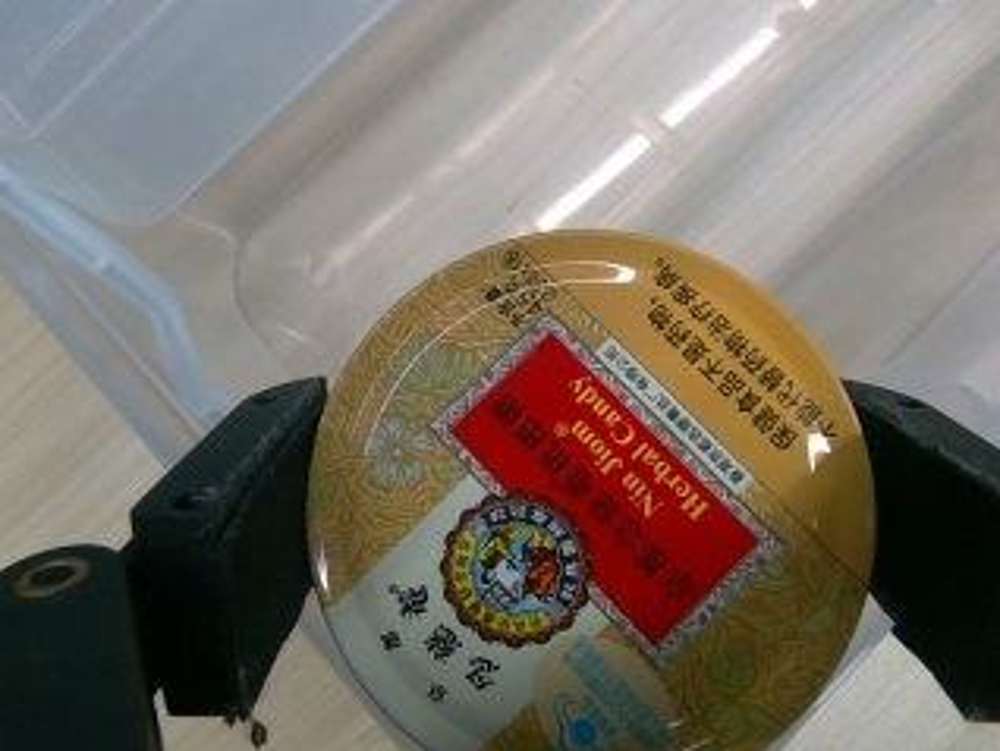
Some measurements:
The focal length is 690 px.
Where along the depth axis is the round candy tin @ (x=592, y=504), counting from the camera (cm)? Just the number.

7.9

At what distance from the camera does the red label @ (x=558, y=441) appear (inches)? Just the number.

3.1

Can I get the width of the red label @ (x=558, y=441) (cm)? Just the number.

1.4

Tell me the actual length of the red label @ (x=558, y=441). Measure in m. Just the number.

0.034

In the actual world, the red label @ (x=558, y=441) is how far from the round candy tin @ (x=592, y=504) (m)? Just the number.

0.008

